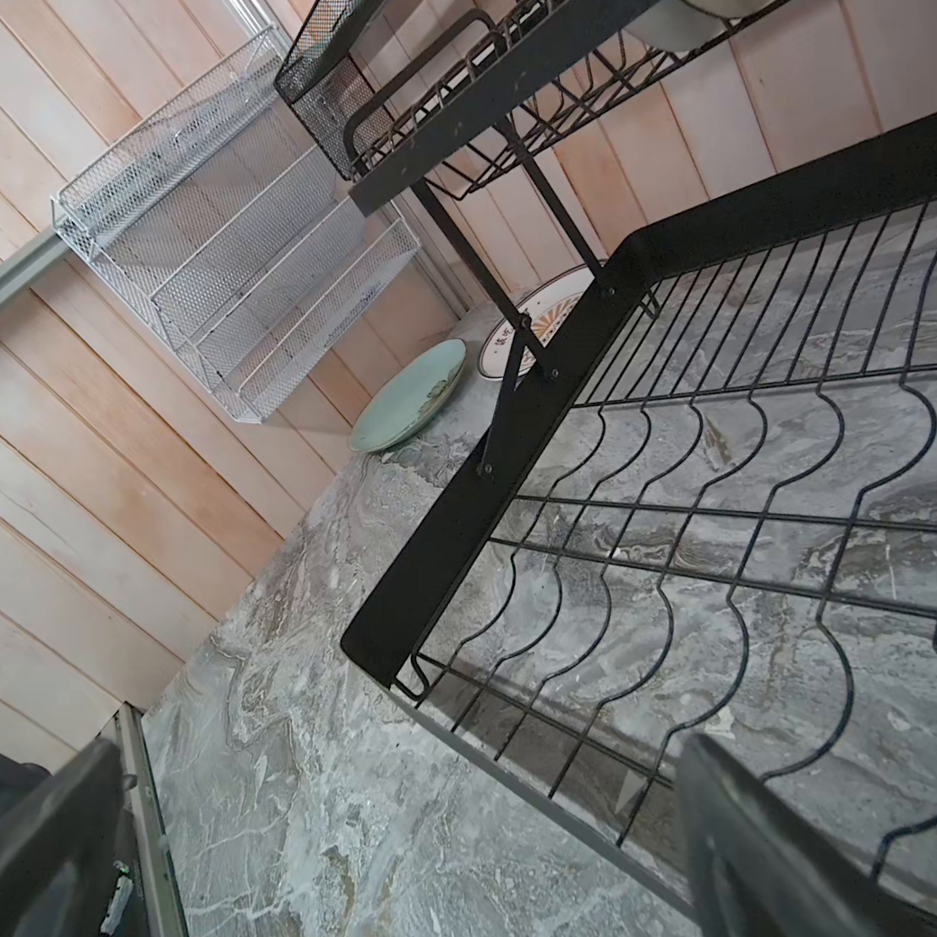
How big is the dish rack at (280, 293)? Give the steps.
Physical span ≈ 28.9 cm
Edges: (142, 321), (329, 162)
Apparent span = √((329 - 142)² + (321 - 162)²) = 245 px
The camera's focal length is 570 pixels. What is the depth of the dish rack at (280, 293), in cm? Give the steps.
Distance = focal length × physical span / apparent span = 570 × 28.9 / 245 = 67.2 cm
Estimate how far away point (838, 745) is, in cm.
21.4
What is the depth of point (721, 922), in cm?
8.5
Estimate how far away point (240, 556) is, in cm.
79.4
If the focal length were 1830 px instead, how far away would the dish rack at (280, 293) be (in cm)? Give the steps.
Distance = focal length × physical span / apparent span = 1830 × 28.9 / 245 = 215.9 cm
